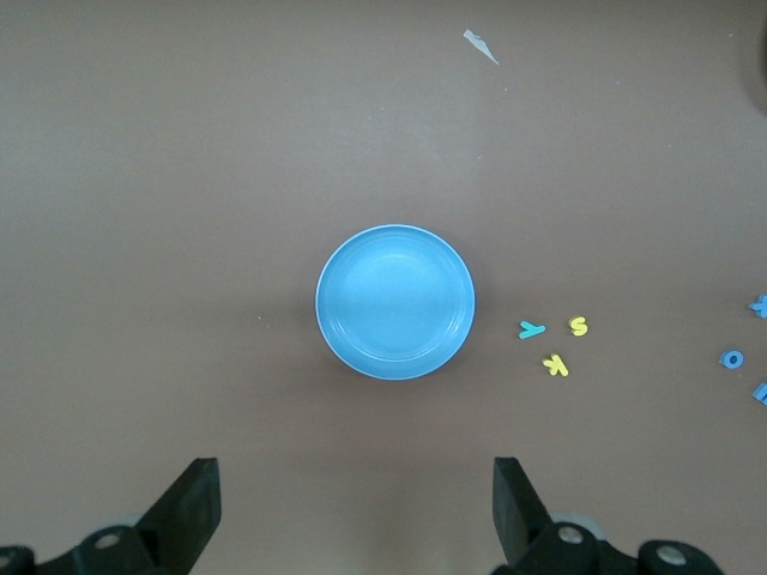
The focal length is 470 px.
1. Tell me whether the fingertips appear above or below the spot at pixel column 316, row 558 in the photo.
Above.
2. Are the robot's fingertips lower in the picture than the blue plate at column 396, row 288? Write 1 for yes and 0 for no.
1.
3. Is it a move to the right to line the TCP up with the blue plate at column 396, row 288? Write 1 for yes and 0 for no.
1
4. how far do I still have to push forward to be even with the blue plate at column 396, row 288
Around 434 mm.
